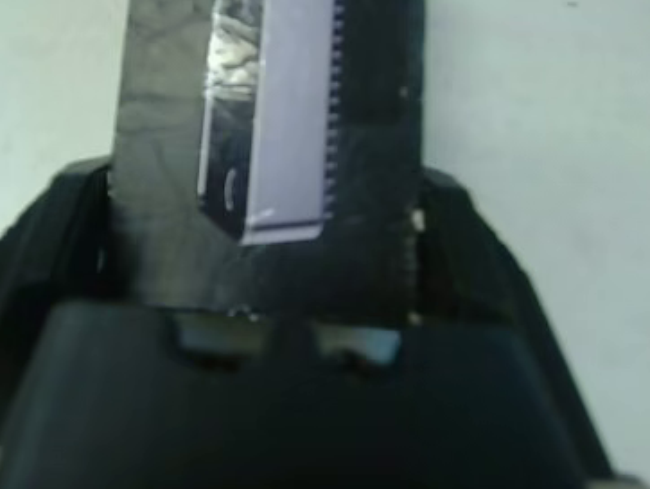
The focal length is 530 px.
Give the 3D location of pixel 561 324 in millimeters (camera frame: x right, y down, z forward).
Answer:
(57, 19, 140)

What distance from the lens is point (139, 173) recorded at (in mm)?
94

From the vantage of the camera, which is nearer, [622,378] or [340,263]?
[340,263]

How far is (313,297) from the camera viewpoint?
0.301ft

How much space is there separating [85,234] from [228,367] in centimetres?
4.8

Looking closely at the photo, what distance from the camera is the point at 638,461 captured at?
0.14m

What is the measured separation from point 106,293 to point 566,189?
120 mm

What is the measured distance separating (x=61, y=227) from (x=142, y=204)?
0.051ft

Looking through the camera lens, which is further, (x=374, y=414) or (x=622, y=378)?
(x=622, y=378)

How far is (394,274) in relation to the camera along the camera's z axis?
9.6cm

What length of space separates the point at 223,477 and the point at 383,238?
59mm

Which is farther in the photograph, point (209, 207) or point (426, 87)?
point (426, 87)

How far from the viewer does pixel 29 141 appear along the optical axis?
0.12 meters

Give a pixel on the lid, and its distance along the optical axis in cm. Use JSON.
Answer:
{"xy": [272, 36], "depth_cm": 9.9}

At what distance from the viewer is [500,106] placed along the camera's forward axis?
0.15 meters

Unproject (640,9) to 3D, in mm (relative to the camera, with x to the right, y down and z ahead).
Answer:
(93, -70, 167)

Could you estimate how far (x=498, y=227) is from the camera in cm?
14.3

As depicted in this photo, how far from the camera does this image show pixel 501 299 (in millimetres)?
84
